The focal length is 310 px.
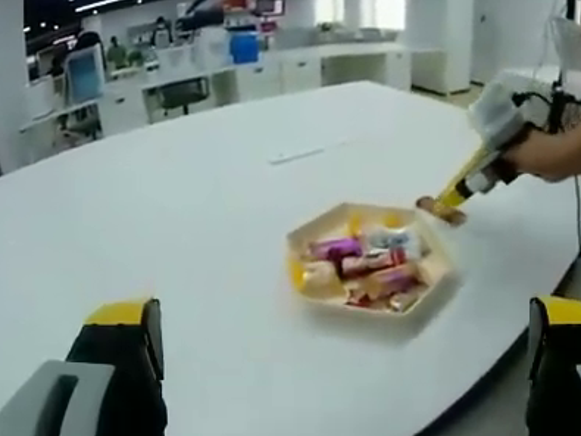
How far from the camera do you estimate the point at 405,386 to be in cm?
26.0

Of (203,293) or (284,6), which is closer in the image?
(203,293)

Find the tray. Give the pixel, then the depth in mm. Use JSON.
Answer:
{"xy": [355, 215], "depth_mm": 466}

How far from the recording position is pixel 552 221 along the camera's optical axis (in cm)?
40.4

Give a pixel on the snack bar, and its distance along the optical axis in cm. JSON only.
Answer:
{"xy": [443, 209], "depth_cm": 45.9}

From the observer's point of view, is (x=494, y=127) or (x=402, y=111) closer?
(x=494, y=127)

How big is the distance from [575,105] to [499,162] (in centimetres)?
68.6

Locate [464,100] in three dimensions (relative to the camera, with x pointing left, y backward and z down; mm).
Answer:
(-2308, -3480, -1529)

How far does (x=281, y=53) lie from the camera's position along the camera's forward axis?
9.264 feet

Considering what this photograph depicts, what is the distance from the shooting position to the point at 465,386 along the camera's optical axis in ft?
0.791

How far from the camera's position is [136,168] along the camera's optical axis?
753 millimetres

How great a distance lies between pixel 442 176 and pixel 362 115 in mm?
448

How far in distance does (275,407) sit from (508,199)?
1.701 ft

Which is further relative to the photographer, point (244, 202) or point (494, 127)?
point (244, 202)

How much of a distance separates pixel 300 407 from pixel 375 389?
7.3cm

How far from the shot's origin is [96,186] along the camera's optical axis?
2.259 ft

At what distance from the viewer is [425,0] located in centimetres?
335.6

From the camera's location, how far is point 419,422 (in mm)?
225

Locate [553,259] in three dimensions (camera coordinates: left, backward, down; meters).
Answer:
(-0.383, -0.338, 0.081)
